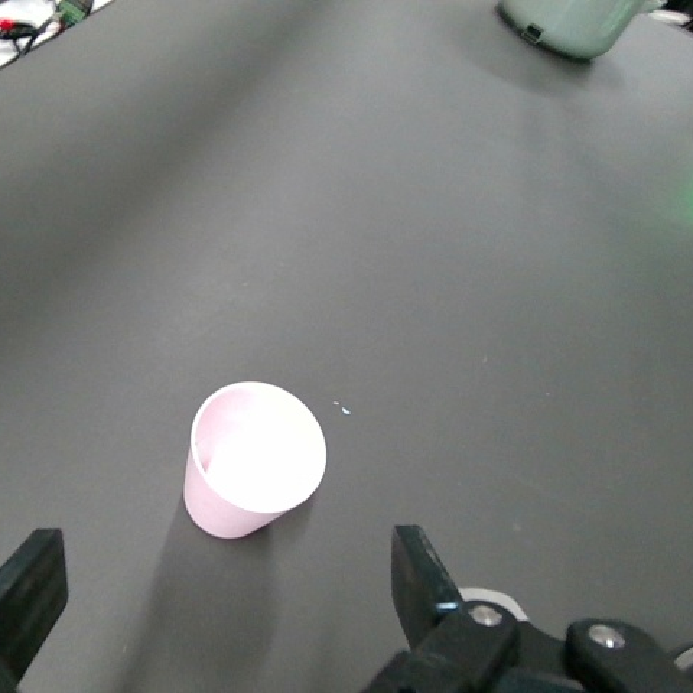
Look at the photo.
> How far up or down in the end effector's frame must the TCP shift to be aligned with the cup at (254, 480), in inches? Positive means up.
-1.6
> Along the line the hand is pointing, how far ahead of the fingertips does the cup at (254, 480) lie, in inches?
8.1
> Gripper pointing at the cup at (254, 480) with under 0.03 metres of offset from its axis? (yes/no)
No.
